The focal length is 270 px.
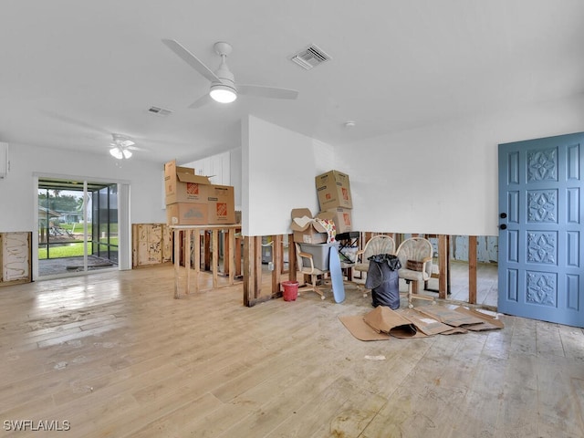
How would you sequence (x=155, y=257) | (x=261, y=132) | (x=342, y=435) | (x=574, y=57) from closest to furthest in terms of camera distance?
(x=342, y=435) → (x=574, y=57) → (x=261, y=132) → (x=155, y=257)

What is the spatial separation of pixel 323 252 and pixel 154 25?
3178 mm

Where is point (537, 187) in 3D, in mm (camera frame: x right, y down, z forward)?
(2930, -375, 3254)

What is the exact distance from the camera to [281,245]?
4379 mm

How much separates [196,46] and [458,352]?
3.49m

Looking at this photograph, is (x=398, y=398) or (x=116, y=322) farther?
(x=116, y=322)

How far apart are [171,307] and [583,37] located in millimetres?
5057

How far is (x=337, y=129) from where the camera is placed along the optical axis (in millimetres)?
4352

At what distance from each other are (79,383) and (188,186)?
2.86 metres

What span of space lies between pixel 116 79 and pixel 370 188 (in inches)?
154

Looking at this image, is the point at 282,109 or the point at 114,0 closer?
the point at 114,0

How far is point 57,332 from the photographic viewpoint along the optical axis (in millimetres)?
2891

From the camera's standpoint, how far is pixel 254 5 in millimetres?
1851

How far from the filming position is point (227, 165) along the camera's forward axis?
546 centimetres

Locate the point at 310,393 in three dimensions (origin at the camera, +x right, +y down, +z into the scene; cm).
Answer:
(13, 120, 188)

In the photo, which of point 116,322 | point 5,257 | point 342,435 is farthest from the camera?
point 5,257

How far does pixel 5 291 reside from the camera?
4.57 meters

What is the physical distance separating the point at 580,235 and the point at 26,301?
7.24m

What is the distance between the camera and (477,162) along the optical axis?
3773mm

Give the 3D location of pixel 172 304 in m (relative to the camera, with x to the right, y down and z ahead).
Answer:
(-1.70, 1.21, 3.87)

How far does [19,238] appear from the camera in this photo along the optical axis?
16.9 ft

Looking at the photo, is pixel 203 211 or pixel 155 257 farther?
pixel 155 257

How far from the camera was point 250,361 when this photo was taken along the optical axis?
231cm
